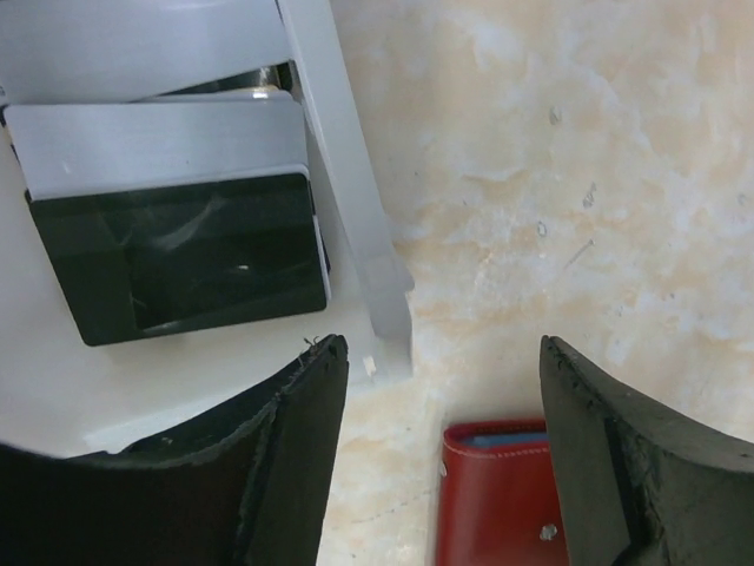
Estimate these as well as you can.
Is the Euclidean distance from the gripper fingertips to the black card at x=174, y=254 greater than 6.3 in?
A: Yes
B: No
B: No
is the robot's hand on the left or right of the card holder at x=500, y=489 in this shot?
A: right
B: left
B: left
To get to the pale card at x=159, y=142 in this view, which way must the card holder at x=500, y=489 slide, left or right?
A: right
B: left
B: left
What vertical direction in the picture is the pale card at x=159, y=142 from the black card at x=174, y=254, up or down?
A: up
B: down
A: up
